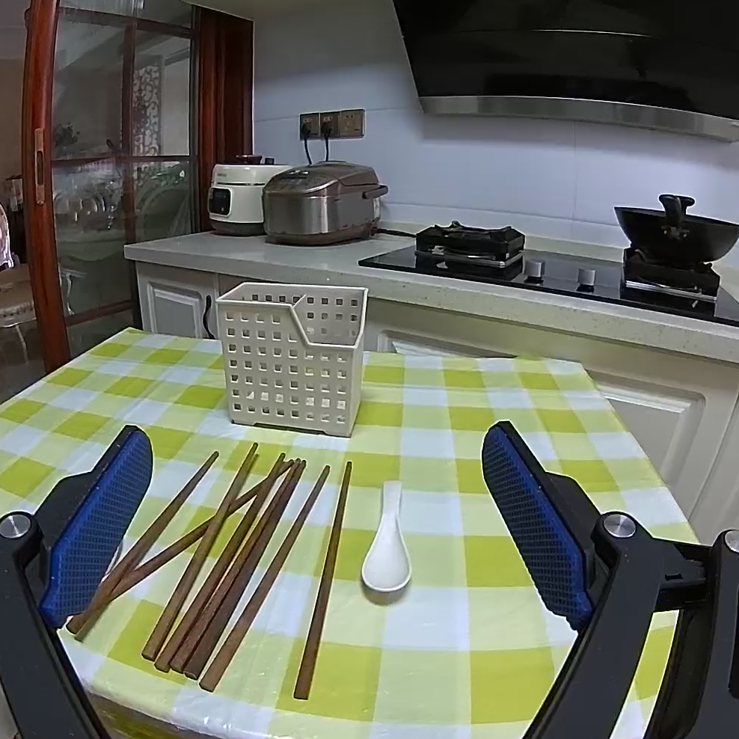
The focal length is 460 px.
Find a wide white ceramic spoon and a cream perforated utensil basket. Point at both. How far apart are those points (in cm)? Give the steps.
Wide white ceramic spoon: pixel (387, 562), depth ≈ 29.8 cm
Cream perforated utensil basket: pixel (292, 342), depth ≈ 46.7 cm
Difference in the image plane ≈ 16.8 cm
Depth difference = 46.7 - 29.8 = 16.9 cm
Total distance = √(difference in the image plane² + depth difference²) = √(16.8² + 16.9²) = 23.8 cm
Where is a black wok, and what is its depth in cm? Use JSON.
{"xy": [666, 234], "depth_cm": 66.7}
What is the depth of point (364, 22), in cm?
130.6
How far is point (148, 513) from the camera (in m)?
0.358
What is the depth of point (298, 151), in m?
1.585
